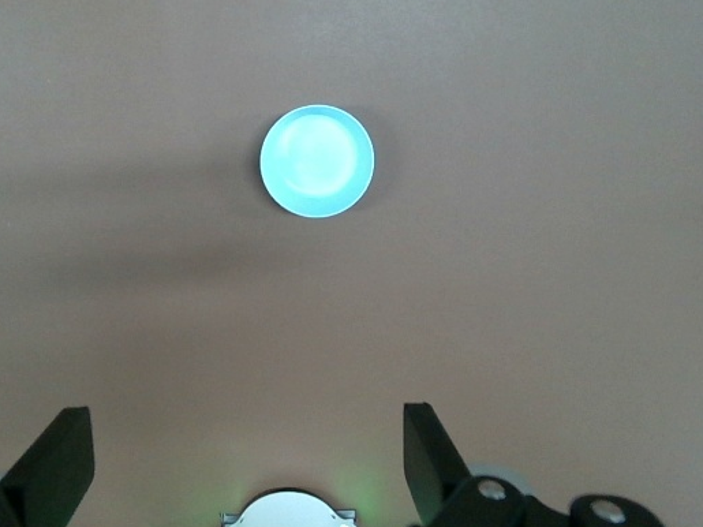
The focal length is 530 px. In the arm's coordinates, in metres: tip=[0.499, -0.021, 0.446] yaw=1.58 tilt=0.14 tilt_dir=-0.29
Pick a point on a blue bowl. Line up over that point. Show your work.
Blue bowl: pixel (314, 160)
Where the gripper would land: (286, 174)
Gap right in the picture ≈ 0.032 m
Gap up in the picture ≈ 0.016 m
Picture right, in the arm's axes = (cos(yaw), sin(yaw)) = (cos(1.58), sin(1.58)) = (-0.009, 1.000)
Picture up, in the arm's axes = (-sin(yaw), cos(yaw)) = (-1.000, -0.009)
Move = gap right × picture right + gap up × picture up = 0.032 × (-0.009, 1.000) + 0.016 × (-1.000, -0.009) = (-0.016, 0.032) m
New position = tip + move = (0.499, -0.021) + (-0.016, 0.032) = (0.483, 0.011) m
Distance to move = √((-0.016)² + 0.032²) = 0.036 m
Already lined up (within 0.02 m)? 0.036 ≥ 0.02, so no
